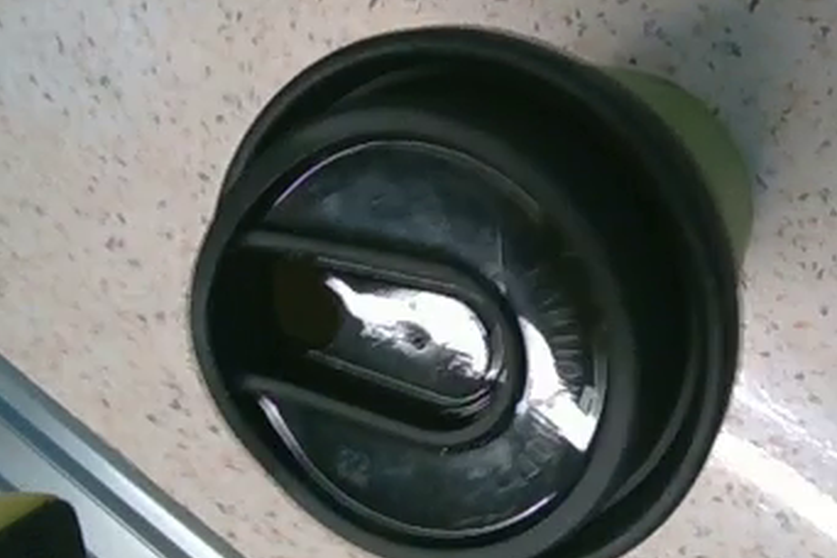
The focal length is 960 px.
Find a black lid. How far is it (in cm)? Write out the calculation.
Pixel: (444, 302)
Opposite edges: (219, 213), (726, 396)
Size in the image = sqrt((726 - 219)**2 + (396 - 213)**2) = 539 px
Real size ~ 7.8 cm
Depth = focal length * real size / size in the image = 960 * 7.8 / 539 = 13.9 cm
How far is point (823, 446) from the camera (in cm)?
24.1
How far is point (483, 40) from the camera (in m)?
0.138
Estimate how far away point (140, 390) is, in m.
0.324
